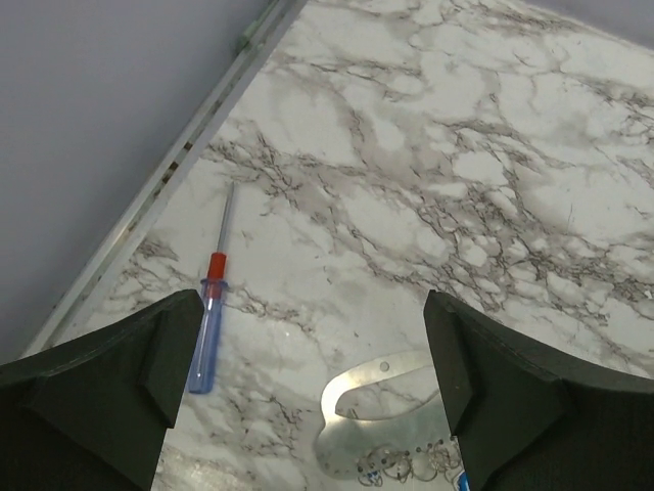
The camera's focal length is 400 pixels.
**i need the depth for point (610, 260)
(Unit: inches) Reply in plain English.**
Point (610, 260) sits 15.5 in from the camera.

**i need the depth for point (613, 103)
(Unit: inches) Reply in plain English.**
Point (613, 103) sits 18.0 in from the camera.

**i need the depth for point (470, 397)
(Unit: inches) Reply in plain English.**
Point (470, 397) sits 4.2 in from the camera.

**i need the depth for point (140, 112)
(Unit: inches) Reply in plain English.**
Point (140, 112) sits 15.2 in from the camera.

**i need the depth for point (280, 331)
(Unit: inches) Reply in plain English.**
Point (280, 331) sits 14.1 in from the camera.

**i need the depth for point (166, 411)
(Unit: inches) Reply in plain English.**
Point (166, 411) sits 4.7 in from the camera.

